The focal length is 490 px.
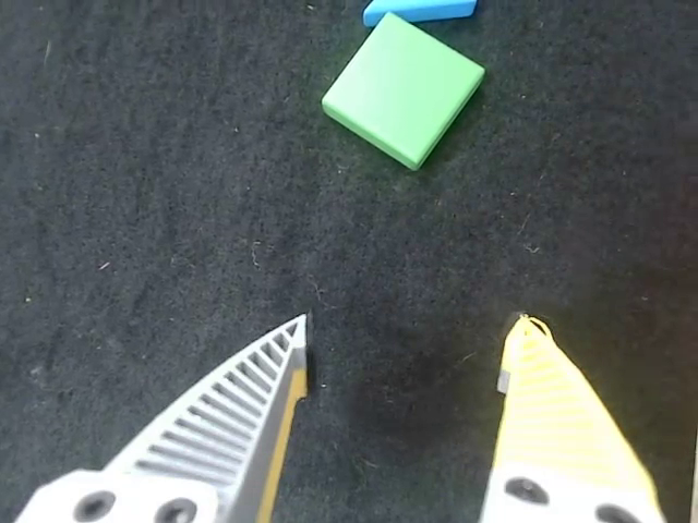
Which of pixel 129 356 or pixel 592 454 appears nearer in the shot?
pixel 592 454

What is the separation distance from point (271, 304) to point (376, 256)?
0.035 meters

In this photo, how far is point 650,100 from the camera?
0.482ft

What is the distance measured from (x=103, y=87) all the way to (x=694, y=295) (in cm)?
19.3

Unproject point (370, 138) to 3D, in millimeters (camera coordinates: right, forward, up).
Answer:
(10, 151, 36)

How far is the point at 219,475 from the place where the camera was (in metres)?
0.081

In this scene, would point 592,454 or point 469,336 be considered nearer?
point 592,454

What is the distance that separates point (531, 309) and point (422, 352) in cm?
3.3

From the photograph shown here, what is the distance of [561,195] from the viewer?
0.478 ft

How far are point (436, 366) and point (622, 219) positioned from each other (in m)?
0.068

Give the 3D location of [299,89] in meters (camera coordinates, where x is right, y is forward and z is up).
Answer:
(-0.012, 0.160, 0.054)

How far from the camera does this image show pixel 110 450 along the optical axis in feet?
0.496

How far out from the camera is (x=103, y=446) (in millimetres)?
152

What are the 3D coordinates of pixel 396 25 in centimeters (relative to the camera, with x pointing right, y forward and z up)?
(1.8, 15.2, 7.0)

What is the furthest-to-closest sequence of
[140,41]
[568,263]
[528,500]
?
[140,41], [568,263], [528,500]

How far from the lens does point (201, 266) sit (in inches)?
6.12

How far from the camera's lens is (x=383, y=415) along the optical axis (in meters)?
0.143

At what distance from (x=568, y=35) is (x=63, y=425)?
19.7cm

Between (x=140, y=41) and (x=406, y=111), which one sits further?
(x=140, y=41)

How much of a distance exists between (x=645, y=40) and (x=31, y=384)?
8.55 inches

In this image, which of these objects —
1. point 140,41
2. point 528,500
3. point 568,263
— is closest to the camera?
point 528,500

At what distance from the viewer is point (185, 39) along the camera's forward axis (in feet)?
0.551

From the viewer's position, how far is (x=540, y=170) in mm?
147
